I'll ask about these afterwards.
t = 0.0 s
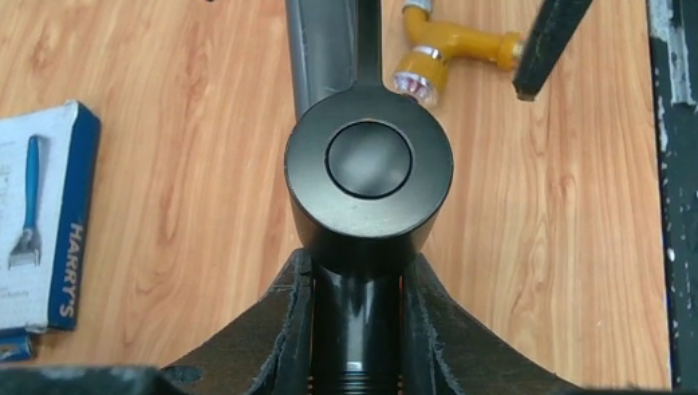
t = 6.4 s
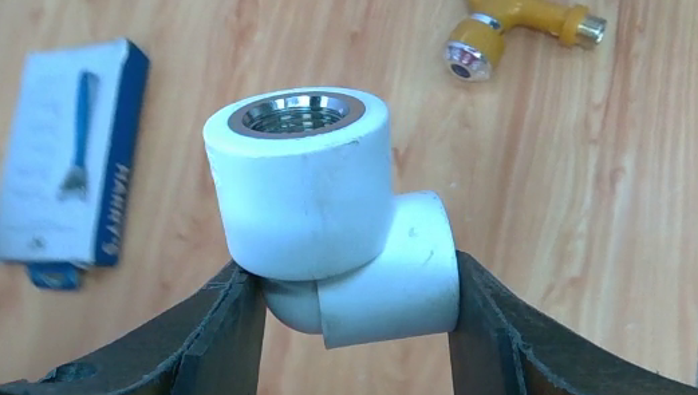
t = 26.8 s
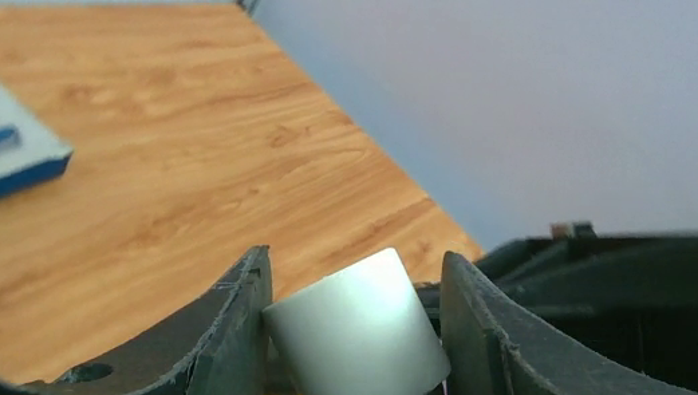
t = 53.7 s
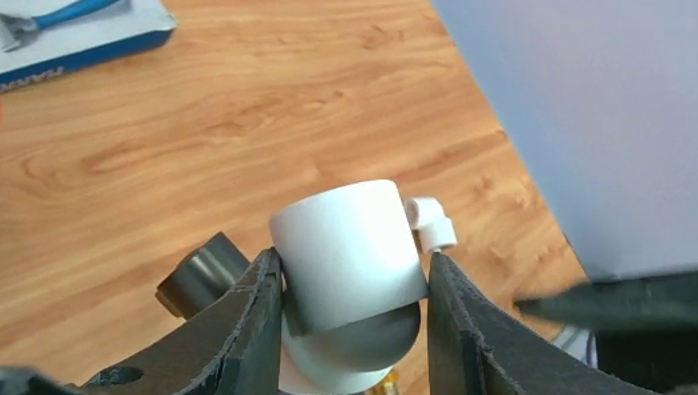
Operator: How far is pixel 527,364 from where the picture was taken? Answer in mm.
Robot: 80mm
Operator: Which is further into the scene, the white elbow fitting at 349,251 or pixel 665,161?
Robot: pixel 665,161
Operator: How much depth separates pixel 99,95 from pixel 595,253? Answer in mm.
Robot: 360mm
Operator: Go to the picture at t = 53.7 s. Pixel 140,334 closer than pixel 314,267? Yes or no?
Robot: no
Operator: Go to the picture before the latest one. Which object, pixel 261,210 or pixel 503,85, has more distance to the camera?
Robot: pixel 503,85
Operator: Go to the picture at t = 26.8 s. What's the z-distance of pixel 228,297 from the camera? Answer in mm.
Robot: 107mm
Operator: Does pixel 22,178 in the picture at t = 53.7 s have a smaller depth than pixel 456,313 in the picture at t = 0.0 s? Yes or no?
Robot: no
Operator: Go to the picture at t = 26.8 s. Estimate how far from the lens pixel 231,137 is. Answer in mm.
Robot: 693mm
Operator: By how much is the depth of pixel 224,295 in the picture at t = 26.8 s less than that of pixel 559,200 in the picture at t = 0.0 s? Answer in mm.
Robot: 272mm
